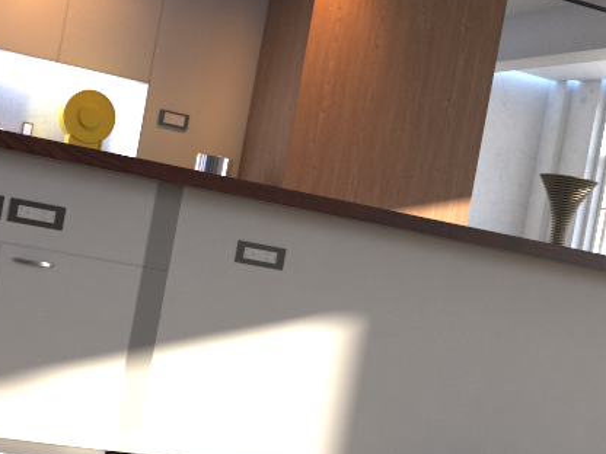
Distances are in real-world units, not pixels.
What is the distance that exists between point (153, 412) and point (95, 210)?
63 cm

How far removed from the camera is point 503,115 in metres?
18.0

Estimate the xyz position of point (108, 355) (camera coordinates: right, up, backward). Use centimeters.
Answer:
(-57, -38, -373)

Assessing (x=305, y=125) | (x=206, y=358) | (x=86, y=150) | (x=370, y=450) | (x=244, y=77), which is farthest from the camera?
(x=244, y=77)

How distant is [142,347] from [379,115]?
118 inches

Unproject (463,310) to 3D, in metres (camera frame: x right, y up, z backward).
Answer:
(0.52, -0.28, -4.27)

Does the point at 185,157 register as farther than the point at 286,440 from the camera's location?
Yes

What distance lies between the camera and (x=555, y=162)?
1797 cm

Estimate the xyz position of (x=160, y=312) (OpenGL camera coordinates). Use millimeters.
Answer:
(-422, -253, -3802)

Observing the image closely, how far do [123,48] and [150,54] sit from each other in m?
0.15

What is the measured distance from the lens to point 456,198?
265 inches

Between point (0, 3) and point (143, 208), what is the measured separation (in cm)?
282

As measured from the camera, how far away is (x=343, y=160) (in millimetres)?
6419

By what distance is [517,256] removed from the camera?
4.35 m

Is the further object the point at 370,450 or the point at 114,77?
the point at 114,77

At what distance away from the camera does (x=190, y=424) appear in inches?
152

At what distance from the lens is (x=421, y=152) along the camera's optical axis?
260 inches

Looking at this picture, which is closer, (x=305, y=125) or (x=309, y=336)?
(x=309, y=336)

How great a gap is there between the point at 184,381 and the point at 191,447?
0.20 m

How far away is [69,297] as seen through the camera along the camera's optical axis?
3673 mm

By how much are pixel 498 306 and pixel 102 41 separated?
292 centimetres

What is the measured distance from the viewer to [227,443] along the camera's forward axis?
3.92 meters

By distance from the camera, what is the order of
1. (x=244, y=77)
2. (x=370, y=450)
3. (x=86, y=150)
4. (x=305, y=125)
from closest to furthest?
(x=86, y=150) → (x=370, y=450) → (x=305, y=125) → (x=244, y=77)
